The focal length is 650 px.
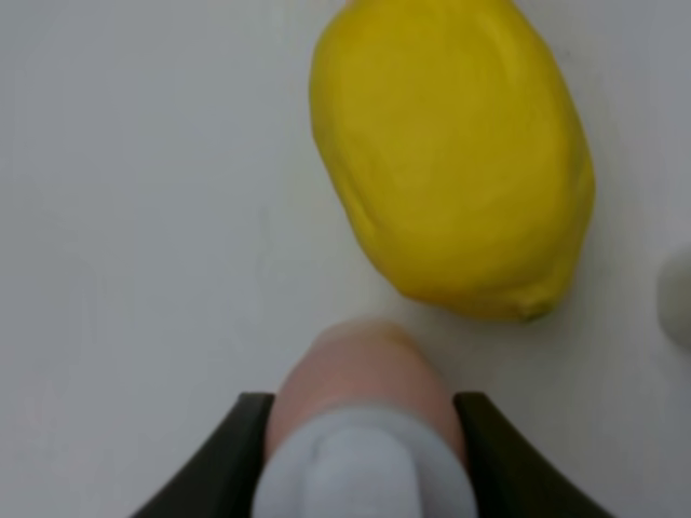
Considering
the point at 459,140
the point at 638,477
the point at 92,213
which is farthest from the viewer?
the point at 92,213

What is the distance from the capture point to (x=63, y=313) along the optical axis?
196 mm

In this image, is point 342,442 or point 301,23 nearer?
point 342,442

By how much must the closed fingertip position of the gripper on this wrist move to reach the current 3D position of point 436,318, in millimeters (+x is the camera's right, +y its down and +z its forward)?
(21, -15, 64)

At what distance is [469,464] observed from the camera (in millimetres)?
104

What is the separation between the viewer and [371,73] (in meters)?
0.132

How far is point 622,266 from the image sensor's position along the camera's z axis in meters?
0.179

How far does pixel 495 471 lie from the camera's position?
3.61 inches

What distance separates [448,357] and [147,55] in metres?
0.126

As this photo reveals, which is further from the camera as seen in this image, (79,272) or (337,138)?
(79,272)

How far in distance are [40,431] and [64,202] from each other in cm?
6.8

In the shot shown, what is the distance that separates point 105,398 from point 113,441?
0.013 meters

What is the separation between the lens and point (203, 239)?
0.192 m

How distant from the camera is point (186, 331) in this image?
19.1 cm

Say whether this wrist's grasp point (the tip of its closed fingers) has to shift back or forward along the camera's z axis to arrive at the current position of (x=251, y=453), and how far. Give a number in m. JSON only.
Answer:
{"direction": "back", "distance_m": 0.026}

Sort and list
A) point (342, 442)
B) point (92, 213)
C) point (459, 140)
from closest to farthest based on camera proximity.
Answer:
point (342, 442) → point (459, 140) → point (92, 213)

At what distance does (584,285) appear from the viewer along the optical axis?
0.590 ft

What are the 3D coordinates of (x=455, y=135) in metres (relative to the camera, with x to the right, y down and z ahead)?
(0.022, -0.025, 0.129)

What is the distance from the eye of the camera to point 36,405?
0.640 feet

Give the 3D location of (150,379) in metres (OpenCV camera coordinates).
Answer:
(-0.057, 0.034, 0.192)

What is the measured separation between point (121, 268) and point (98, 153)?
3.5 centimetres

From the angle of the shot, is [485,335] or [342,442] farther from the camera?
[485,335]

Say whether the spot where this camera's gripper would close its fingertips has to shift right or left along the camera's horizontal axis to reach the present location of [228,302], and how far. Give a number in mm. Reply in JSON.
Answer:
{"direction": "left", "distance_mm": 39}

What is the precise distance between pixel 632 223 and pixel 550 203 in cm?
6.3

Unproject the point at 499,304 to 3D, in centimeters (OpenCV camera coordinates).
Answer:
(3.4, 0.9, 14.5)

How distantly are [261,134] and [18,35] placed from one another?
0.083 meters

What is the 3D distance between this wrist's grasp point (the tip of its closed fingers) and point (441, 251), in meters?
0.038
